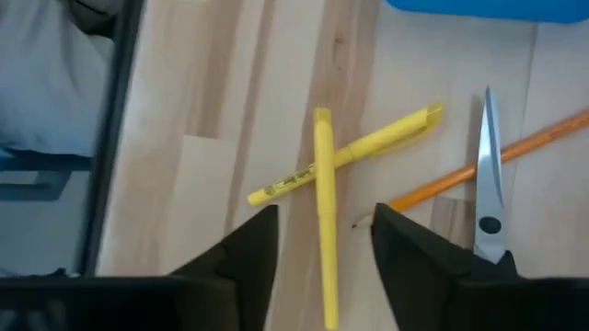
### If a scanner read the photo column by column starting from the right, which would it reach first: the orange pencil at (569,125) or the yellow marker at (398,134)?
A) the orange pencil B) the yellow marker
A

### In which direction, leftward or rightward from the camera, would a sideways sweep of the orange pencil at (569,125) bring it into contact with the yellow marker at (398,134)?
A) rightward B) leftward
B

